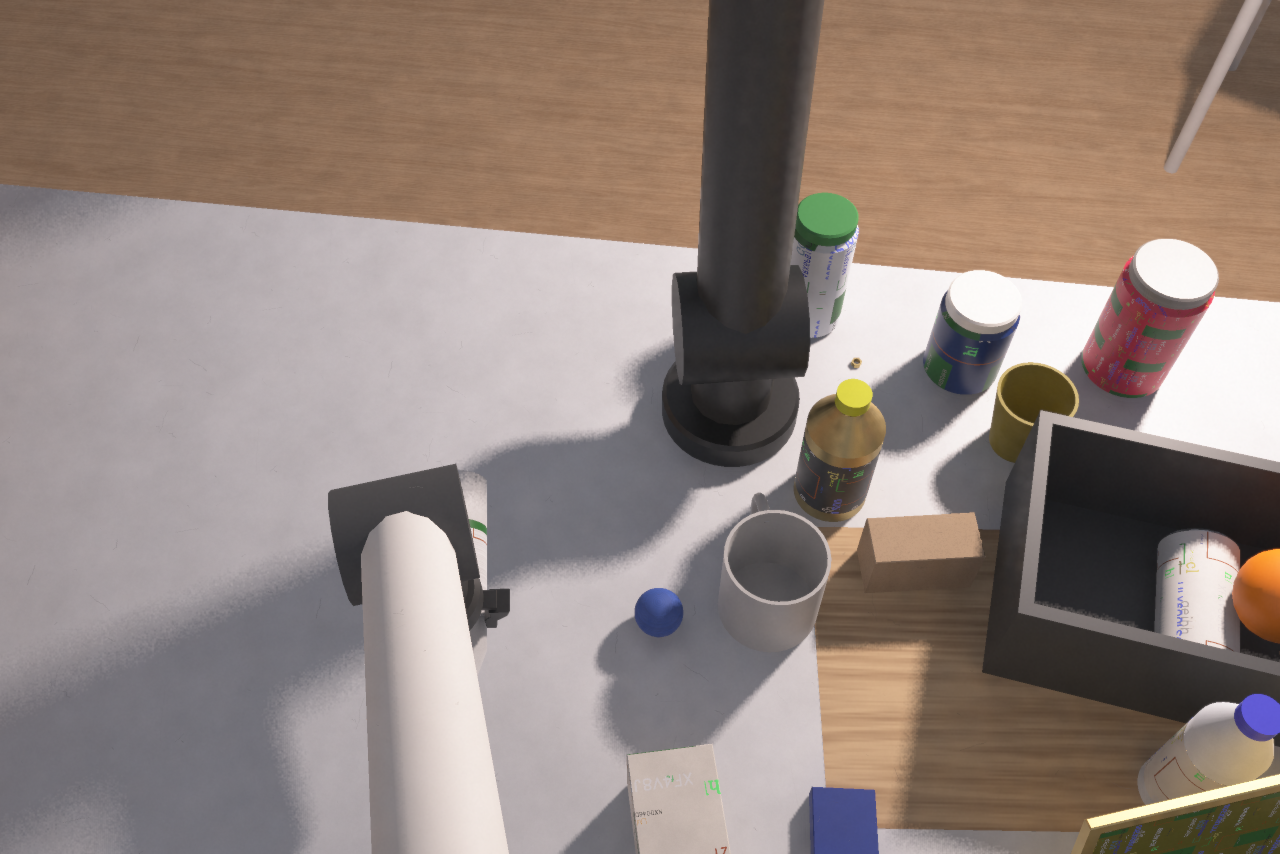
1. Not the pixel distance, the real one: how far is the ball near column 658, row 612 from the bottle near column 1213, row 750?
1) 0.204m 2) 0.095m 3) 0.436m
3
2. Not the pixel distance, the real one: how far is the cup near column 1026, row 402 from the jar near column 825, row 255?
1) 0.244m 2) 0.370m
1
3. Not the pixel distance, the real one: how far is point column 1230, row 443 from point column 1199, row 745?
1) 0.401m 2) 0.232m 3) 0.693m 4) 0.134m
1
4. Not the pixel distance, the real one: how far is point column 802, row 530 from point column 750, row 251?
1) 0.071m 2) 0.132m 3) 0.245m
3
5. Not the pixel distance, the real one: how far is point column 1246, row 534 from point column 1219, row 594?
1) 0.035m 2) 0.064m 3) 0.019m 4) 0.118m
4
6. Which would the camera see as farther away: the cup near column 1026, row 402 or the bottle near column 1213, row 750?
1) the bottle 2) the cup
2
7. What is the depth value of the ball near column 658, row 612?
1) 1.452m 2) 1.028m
2
